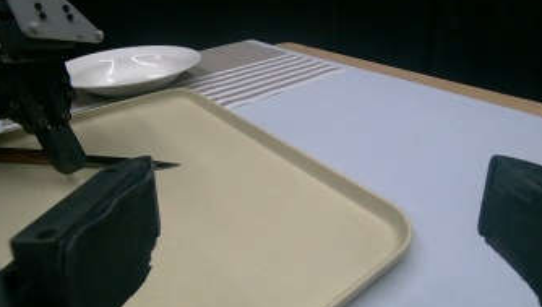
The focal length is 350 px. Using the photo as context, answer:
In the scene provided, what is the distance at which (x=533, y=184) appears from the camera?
0.072 m

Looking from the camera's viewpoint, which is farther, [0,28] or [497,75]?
[497,75]

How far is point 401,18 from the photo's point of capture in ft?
4.794

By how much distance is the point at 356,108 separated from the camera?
1.398ft

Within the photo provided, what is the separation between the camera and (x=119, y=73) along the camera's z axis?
565 millimetres

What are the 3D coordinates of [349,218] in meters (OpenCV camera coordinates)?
(0.057, 0.046, 0.251)

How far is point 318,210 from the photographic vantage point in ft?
0.854

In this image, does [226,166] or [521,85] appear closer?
[226,166]

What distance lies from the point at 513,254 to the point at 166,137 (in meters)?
0.345

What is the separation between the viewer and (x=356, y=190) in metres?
0.262

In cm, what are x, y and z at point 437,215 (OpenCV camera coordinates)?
(12.2, 4.5, 25.3)

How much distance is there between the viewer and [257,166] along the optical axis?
0.319 metres

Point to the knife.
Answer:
(101, 159)

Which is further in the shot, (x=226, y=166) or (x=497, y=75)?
(x=497, y=75)

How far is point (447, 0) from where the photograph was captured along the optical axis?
137.3 cm

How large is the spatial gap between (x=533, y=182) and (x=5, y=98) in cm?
33.6

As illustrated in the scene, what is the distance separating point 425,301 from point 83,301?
0.187 metres

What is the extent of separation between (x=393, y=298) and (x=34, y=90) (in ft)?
1.033
